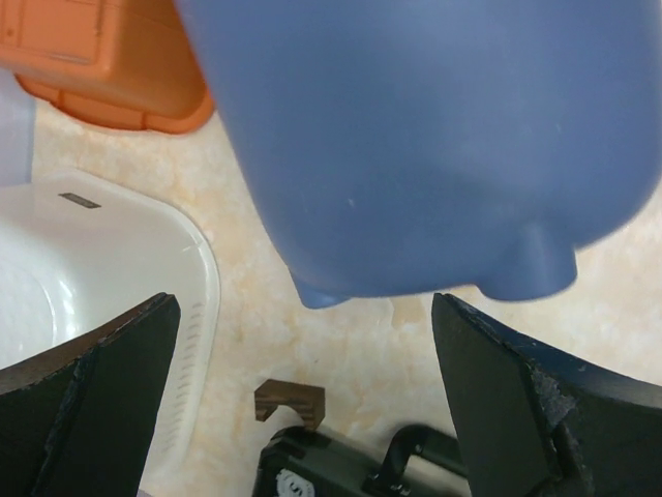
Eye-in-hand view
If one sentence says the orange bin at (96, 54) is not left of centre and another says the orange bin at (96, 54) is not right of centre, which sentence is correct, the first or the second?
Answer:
The second.
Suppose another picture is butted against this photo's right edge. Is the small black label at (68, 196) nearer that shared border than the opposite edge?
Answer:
No.
